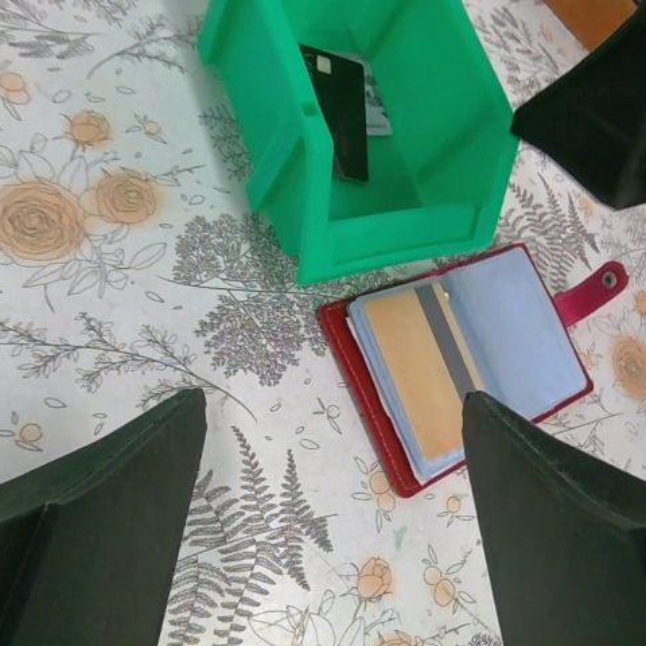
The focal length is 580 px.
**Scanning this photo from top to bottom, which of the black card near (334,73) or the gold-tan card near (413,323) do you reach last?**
the gold-tan card

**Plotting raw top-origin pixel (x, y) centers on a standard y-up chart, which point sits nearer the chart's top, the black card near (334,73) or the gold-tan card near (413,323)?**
the gold-tan card

